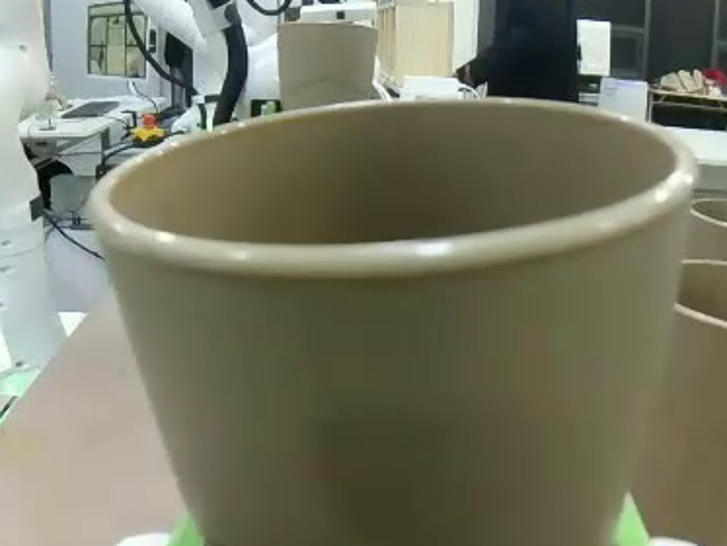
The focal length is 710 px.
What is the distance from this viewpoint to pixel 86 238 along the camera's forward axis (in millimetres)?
2423

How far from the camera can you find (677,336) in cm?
27.2

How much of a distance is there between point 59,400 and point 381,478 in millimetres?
494

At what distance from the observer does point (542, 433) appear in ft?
0.220

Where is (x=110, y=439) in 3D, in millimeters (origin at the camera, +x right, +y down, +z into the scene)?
(-174, 115, 450)

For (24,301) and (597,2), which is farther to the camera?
(597,2)

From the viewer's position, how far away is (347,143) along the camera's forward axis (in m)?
0.122

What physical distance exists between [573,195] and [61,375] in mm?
515

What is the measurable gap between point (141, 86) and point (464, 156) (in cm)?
364.1

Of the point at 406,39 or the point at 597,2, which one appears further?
the point at 597,2

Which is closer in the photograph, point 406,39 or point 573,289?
point 573,289

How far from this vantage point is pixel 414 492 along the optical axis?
68mm

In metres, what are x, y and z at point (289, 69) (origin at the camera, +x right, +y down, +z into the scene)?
(-0.059, -0.163, 0.539)

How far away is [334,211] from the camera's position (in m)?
0.123

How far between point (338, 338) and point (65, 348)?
57.9cm

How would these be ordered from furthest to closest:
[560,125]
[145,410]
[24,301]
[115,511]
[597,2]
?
1. [597,2]
2. [24,301]
3. [145,410]
4. [115,511]
5. [560,125]

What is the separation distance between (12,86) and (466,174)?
0.734 m

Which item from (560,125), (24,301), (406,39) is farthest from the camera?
(406,39)

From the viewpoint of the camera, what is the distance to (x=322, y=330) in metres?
0.060

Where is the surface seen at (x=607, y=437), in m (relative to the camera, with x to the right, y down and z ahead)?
(0.027, 0.018, 0.073)

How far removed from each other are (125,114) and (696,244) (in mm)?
2660

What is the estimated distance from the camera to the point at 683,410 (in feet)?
0.906

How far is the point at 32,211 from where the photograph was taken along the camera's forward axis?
77.5cm
